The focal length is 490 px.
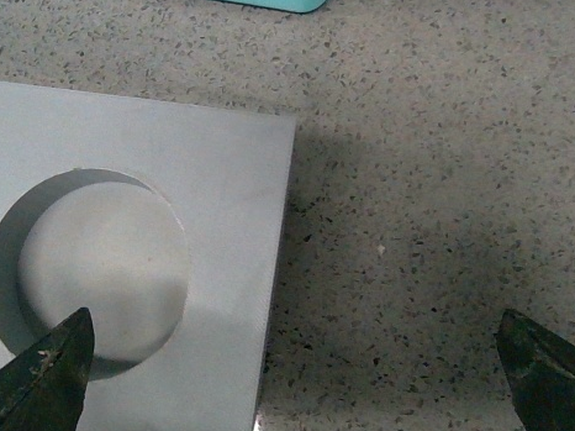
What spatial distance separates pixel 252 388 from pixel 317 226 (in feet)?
0.31

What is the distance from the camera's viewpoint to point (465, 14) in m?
0.21

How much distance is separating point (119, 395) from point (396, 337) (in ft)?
0.36

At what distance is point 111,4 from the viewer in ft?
0.68

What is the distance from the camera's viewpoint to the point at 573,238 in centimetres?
19.4

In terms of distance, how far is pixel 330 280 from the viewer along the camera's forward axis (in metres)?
0.19

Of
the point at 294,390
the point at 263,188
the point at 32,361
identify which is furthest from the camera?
the point at 294,390

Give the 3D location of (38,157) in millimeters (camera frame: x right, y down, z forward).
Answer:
(-63, -15, 119)

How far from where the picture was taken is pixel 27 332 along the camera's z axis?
11.8 cm

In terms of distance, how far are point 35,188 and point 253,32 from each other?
0.12 metres

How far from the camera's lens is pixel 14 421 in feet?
0.22

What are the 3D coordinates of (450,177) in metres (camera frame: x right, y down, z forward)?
(0.063, -0.015, 0.197)

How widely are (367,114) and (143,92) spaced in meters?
0.09

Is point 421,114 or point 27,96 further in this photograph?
point 421,114

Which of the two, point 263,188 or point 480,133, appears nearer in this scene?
point 263,188

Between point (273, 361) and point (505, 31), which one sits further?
point (505, 31)

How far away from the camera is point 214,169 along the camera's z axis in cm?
11.7

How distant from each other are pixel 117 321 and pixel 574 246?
168 mm

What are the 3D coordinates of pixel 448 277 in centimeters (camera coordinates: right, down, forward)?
(6.0, 2.3, 19.0)

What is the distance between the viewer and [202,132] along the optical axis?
11.9cm

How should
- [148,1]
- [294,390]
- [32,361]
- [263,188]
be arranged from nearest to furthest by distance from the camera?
[32,361] → [263,188] → [294,390] → [148,1]

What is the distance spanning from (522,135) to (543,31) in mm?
46

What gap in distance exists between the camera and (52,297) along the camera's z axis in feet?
0.40
